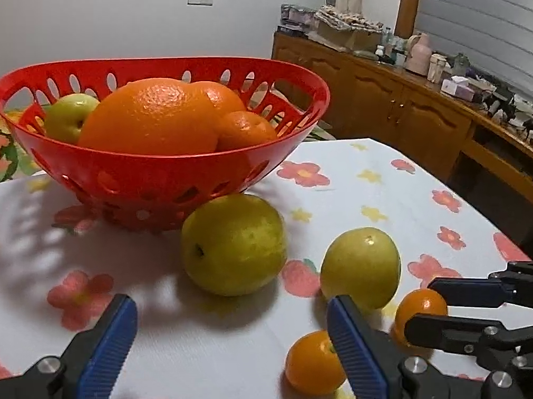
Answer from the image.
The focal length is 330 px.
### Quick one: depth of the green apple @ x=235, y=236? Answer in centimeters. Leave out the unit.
16.1

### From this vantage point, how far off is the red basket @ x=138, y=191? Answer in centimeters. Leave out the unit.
16.1

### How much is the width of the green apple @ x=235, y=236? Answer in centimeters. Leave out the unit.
5.7

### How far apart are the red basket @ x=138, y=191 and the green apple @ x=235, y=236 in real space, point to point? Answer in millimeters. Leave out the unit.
55

